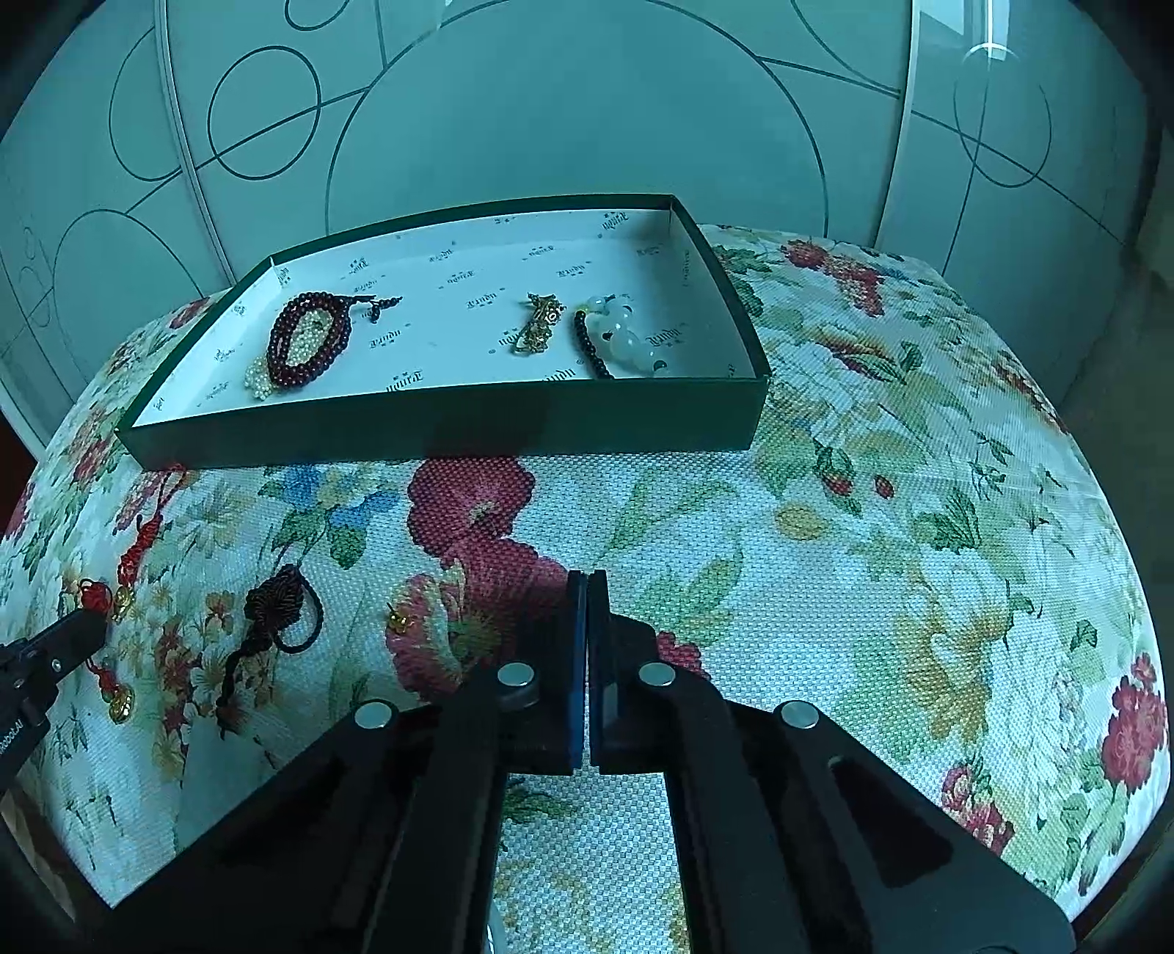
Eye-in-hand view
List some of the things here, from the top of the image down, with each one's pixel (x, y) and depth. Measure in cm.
- pale bead bracelet: [601, 326]; 20.8 cm
- gold jewelry piece: [535, 338]; 21.4 cm
- green white shallow box: [479, 355]; 21.0 cm
- dark red bead bracelet: [283, 375]; 19.6 cm

